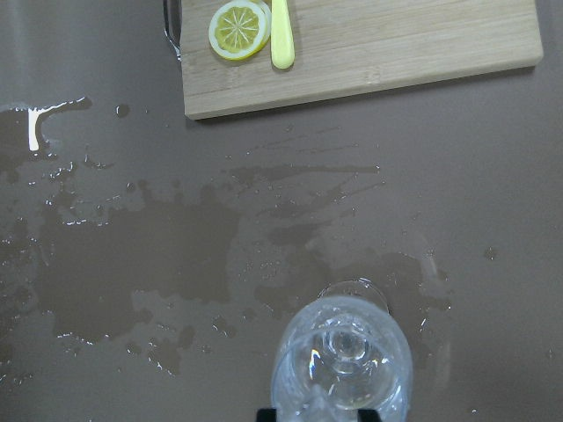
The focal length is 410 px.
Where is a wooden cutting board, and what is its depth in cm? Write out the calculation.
Position in the image: (356, 46)
Edges: (182, 59), (539, 59)
Apparent span = 539 − 182 = 357 px
Actual span ≈ 32.8 cm
Distance from the camera = focal length × actual span ÷ apparent span = 410 × 32.8 ÷ 357 = 37.7 cm
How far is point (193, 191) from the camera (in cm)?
41.8
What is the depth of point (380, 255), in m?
0.375
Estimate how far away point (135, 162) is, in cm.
43.3
